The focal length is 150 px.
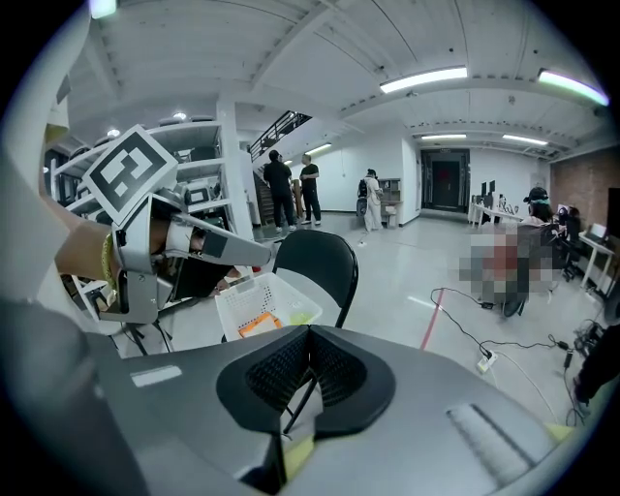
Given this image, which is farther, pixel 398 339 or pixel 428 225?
pixel 428 225

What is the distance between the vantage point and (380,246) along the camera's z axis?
246.1cm

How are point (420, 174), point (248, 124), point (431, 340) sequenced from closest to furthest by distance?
point (431, 340), point (420, 174), point (248, 124)

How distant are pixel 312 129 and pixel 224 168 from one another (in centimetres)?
354.7

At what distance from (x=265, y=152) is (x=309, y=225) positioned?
4.422 meters

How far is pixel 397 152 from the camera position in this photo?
2989mm

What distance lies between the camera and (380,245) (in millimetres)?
2487

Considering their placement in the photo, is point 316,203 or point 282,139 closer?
point 316,203

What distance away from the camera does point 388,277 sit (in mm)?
1560

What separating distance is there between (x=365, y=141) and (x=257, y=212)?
3704 millimetres

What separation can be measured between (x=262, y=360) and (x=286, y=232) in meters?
2.927

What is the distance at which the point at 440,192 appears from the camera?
4270 millimetres

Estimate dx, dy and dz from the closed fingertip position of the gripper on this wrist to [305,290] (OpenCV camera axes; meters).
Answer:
(-0.043, 0.351, 1.439)

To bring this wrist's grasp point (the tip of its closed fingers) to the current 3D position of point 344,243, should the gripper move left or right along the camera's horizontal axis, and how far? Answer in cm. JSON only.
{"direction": "right", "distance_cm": 11.1}

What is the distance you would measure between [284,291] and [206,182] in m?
1.461

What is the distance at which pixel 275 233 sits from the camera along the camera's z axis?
9.436 feet

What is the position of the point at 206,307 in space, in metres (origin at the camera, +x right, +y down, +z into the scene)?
(-1.096, 0.584, 1.318)

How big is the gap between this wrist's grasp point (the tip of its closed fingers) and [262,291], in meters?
0.559

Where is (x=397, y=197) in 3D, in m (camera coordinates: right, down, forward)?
(2.253, -1.430, 3.336)

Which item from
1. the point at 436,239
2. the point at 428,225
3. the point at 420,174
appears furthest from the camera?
the point at 420,174

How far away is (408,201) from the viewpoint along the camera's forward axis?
3.589m

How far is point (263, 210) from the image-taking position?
13.746 feet

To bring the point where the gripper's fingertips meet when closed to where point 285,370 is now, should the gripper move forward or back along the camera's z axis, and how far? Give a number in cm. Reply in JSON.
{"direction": "back", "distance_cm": 3.0}

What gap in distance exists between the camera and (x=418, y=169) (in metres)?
3.976

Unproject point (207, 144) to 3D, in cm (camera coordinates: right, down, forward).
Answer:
(-107.6, -113.3, 115.1)

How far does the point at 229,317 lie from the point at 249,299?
110mm

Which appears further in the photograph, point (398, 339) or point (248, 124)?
point (248, 124)
